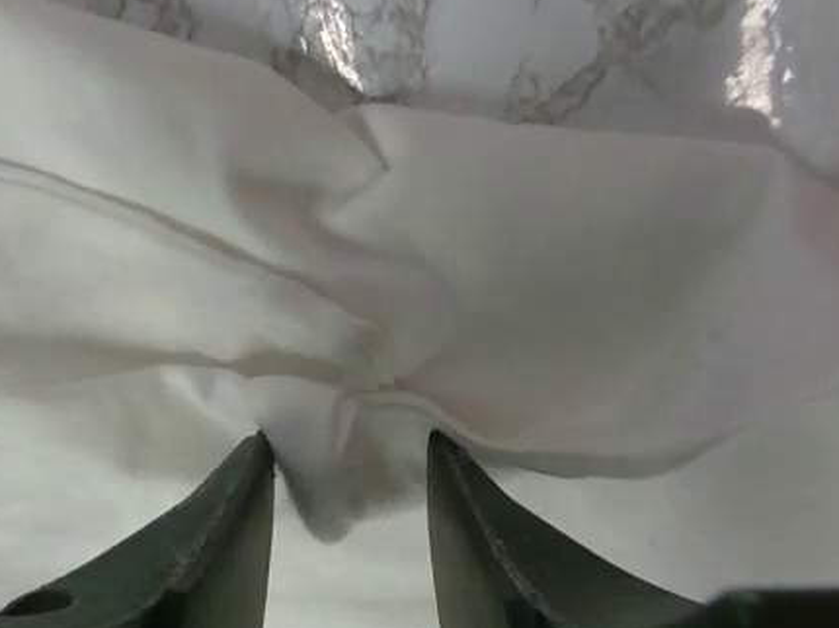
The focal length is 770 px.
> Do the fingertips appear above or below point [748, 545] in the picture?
above
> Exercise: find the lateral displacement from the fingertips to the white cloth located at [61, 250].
2.4 inches left
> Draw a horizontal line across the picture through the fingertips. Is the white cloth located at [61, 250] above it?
yes
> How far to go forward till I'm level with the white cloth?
roughly 1.5 inches
